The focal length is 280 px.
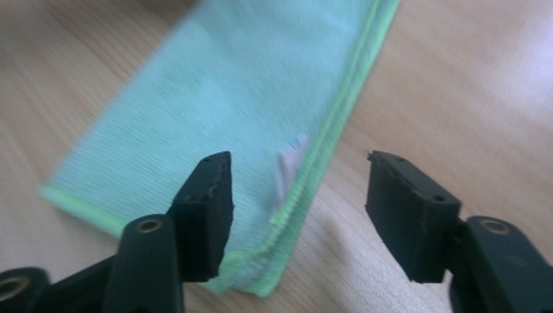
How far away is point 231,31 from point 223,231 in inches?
6.34

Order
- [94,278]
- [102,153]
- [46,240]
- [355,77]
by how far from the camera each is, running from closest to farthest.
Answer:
[94,278]
[46,240]
[102,153]
[355,77]

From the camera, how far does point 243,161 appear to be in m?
0.157

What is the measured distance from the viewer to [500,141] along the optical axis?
0.161 m

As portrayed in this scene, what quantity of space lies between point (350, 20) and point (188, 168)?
0.156m

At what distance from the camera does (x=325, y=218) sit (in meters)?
0.142

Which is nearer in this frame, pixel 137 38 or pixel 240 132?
pixel 240 132

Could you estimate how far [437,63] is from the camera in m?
0.187

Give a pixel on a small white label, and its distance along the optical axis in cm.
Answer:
[287,171], 15.3 cm

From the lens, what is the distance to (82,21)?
20.8cm

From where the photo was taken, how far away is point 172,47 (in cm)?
19.5

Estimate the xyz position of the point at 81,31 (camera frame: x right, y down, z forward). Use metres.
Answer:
(-0.140, -0.091, 0.203)

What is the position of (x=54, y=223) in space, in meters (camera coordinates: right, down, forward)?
(-0.112, 0.034, 0.142)

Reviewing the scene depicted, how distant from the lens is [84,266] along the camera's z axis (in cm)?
13.3

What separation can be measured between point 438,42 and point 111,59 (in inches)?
8.87

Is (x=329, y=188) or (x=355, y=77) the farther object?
(x=355, y=77)

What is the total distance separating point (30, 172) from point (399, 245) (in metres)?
0.187

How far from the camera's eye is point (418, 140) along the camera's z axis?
16.2 centimetres
